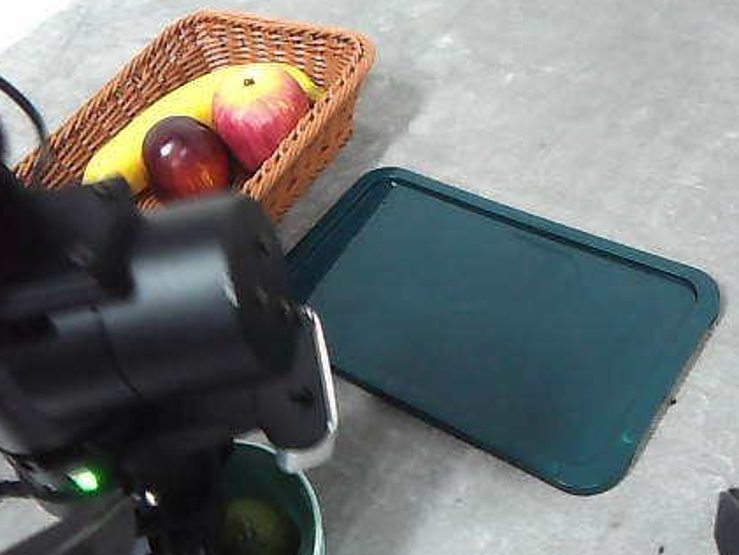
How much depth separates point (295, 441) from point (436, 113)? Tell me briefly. by 33.0 centimetres
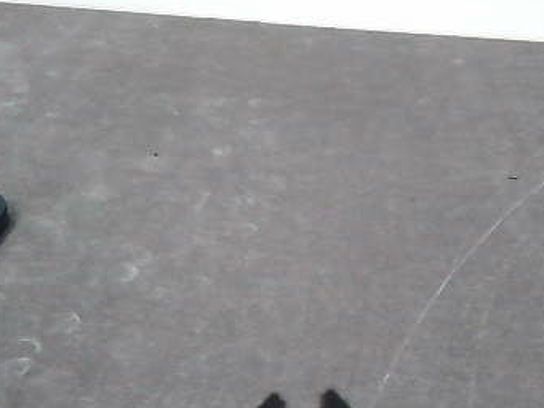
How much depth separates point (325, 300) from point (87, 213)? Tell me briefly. by 5.6 centimetres
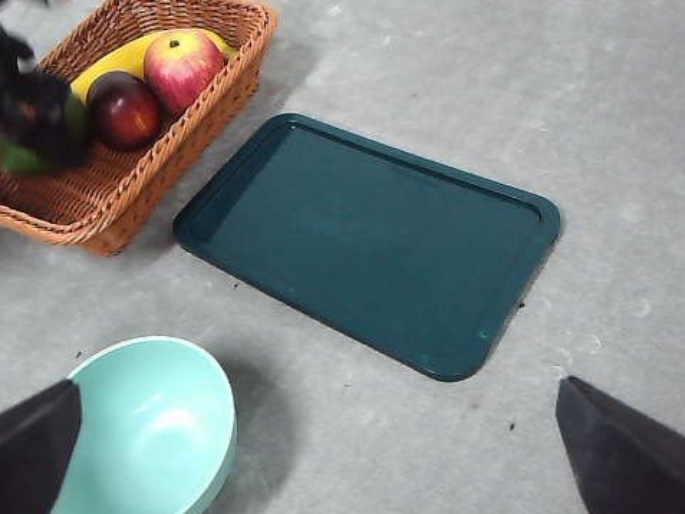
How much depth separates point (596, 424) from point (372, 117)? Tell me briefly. by 46.0 centimetres
